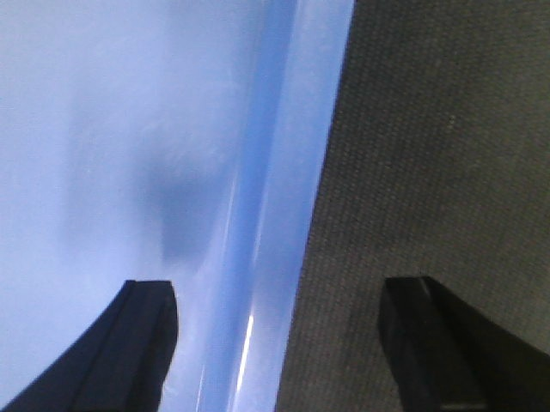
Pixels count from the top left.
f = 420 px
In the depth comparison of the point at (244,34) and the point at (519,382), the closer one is the point at (519,382).
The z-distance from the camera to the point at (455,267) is 14.7 cm.
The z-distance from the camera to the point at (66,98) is 12.9 cm.
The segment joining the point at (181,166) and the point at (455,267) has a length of 9.8 cm.
